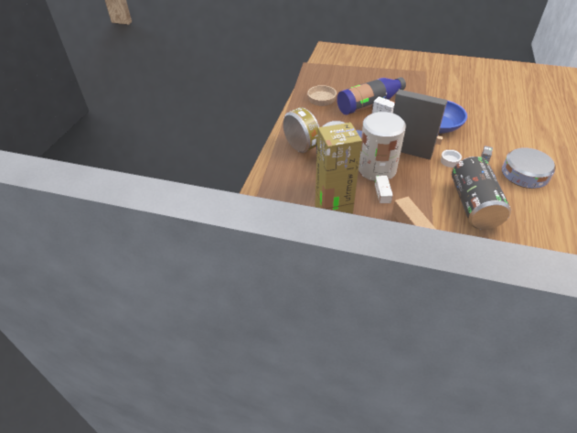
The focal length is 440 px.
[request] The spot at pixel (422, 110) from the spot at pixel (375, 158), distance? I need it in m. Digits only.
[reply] 0.131
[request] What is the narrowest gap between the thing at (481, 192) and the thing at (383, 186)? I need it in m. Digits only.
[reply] 0.113
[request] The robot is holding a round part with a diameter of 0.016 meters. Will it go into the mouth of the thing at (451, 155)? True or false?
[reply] true
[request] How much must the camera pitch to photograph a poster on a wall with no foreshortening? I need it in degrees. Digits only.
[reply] 46
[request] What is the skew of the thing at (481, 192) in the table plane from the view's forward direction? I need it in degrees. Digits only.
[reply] 1
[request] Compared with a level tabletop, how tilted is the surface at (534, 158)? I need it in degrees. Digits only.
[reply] 0
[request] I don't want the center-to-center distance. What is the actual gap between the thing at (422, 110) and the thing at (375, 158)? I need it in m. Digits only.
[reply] 0.038
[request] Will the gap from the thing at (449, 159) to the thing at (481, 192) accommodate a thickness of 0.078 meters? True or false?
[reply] false
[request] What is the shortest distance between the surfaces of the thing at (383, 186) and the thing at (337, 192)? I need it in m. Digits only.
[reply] 0.062
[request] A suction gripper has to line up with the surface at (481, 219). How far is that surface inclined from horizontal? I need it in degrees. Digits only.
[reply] 90
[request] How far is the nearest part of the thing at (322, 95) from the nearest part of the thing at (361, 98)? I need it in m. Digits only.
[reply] 0.018
